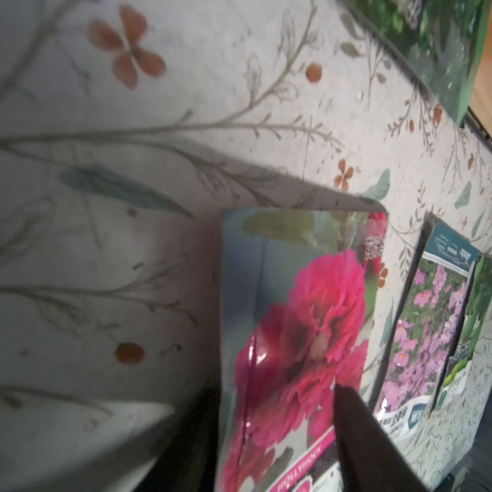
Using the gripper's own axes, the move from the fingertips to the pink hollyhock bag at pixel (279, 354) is 2 millimetres right, 4 millimetres up and 15 millimetres forward.
